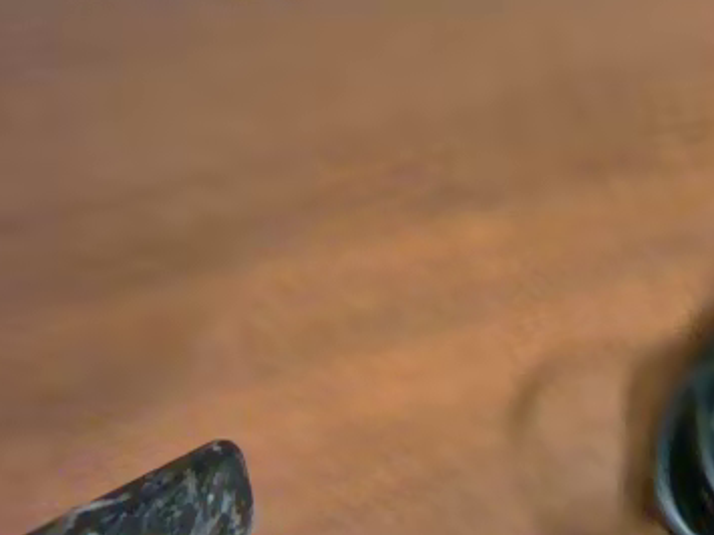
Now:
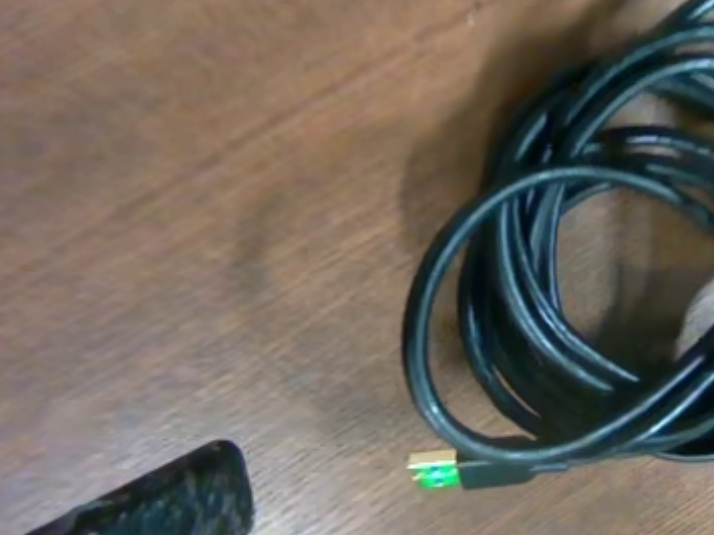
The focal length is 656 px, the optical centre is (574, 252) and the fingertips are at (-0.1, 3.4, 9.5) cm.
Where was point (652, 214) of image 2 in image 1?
out of view
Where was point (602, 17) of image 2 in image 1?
out of view
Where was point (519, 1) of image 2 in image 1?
out of view
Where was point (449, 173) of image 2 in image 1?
[659, 376]
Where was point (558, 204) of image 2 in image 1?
out of view
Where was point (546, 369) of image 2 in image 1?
out of view
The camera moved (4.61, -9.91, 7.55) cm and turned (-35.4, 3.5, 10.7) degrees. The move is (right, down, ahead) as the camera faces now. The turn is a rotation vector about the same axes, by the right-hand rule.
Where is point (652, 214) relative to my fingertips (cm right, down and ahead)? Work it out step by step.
In image 1: out of view, so can't triangulate
Depth ≈ 19.3 cm
Right of the camera = (x - centre x) · depth / focal length = (652 - 574) · 19.3 / 656 = 2.3 cm
Down from the camera = (y - centre y) · depth / focal length = (214 - 252) · 19.3 / 656 = -1.1 cm
From the fingertips = (right, down, depth) - fingertips = (2.3, -1.1, 19.3) - (-0.1, 3.4, 9.5) = (2.4, -4.5, 9.8) cm
Would closing now pinch that exact spot? no
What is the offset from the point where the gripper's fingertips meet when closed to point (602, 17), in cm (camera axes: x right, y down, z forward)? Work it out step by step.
In image 1: out of view, so can't triangulate
Depth ≈ 17.7 cm
Right of the camera = (x - centre x) · depth / focal length = (602 - 574) · 17.7 / 656 = 0.8 cm
Down from the camera = (y - centre y) · depth / focal length = (17 - 252) · 17.7 / 656 = -6.3 cm
From the fingertips = (right, down, depth) - fingertips = (0.8, -6.3, 17.7) - (-0.1, 3.4, 9.5) = (0.9, -9.7, 8.2) cm
Would closing now pinch that exact spot? no
